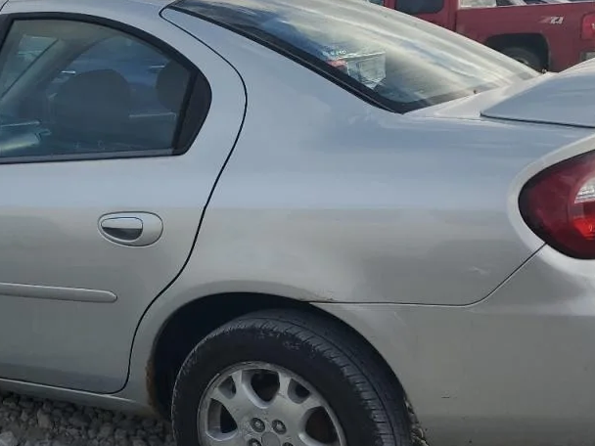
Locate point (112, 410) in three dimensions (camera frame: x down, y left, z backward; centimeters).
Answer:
(62, 61, -327)

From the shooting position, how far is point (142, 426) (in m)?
3.72

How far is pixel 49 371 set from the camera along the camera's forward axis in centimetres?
319

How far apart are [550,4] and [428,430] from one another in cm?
1357

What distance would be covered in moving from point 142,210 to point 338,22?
3.25 ft

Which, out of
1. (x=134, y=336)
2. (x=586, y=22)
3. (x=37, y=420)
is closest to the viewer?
(x=134, y=336)

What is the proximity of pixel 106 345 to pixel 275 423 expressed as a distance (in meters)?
0.61

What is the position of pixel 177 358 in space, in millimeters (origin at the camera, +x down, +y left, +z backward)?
(419, 370, -3100)

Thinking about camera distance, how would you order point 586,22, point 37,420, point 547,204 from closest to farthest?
point 547,204, point 37,420, point 586,22

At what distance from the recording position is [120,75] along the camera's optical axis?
3.13 metres

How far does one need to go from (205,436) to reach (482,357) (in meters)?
0.84

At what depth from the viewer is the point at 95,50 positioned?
3.19 m

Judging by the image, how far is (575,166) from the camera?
254 centimetres

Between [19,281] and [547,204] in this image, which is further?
[19,281]

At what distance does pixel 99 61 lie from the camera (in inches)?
125

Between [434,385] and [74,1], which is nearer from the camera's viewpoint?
[434,385]

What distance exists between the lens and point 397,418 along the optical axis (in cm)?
270

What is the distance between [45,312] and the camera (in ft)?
10.1

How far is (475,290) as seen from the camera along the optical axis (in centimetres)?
252

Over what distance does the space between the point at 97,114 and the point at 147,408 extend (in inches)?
36.5

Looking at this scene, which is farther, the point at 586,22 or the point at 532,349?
the point at 586,22

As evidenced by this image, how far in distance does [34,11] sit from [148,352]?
1233 mm

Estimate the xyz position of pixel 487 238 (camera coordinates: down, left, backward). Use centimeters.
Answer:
(4, -45, -249)
